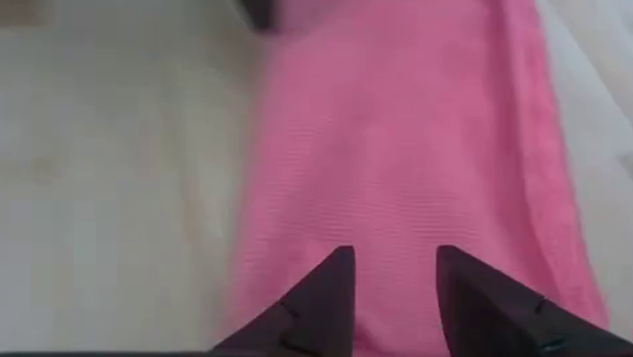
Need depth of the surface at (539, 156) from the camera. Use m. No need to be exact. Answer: The surface at (539, 156) appears at a camera distance of 0.20 m.
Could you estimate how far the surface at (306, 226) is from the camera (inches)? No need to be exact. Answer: The surface at (306, 226) lies at roughly 7 in from the camera.
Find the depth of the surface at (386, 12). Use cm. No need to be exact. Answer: The camera is separated from the surface at (386, 12) by 23 cm.
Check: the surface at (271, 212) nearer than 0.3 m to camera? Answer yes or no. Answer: Yes.
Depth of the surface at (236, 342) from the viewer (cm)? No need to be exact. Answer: The camera sees the surface at (236, 342) at a depth of 6 cm.
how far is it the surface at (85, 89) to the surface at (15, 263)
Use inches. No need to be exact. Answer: Between the surface at (85, 89) and the surface at (15, 263), the distance is 3 in.
